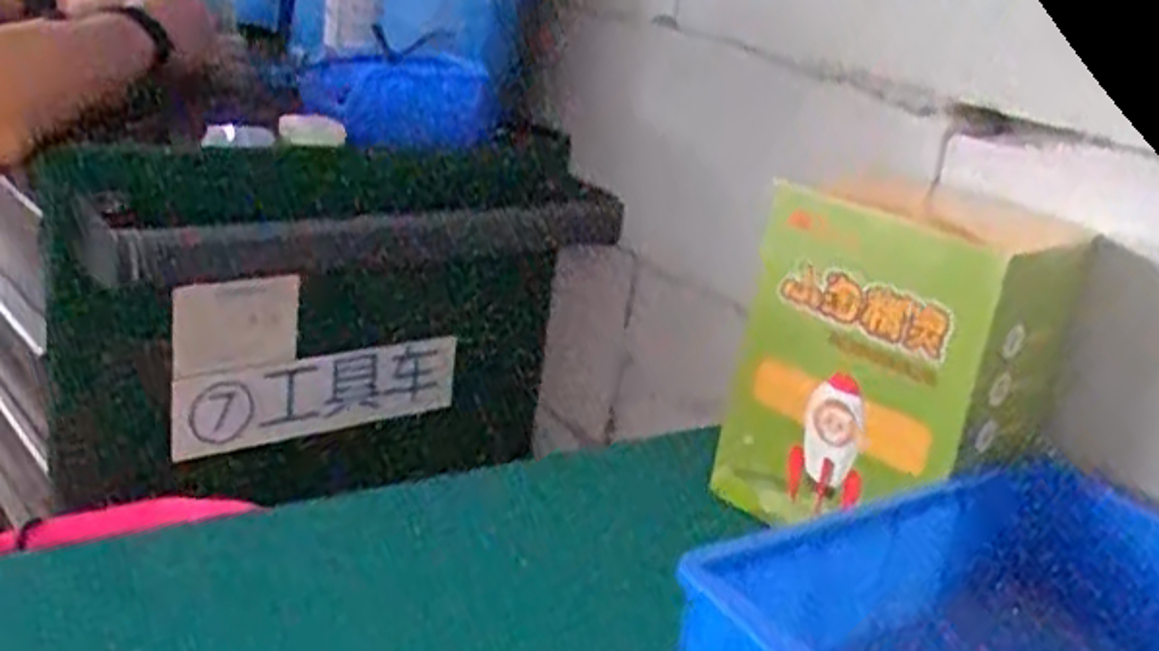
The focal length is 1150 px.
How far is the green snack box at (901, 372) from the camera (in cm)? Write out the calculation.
Edges: (852, 201), (782, 523)
True span ≈ 19.6 cm
Apparent span = √((852 − 782)² + (523 − 201)²) = 330 px
Distance = focal length × true span / apparent span = 1150 × 19.6 / 330 = 68.3 cm
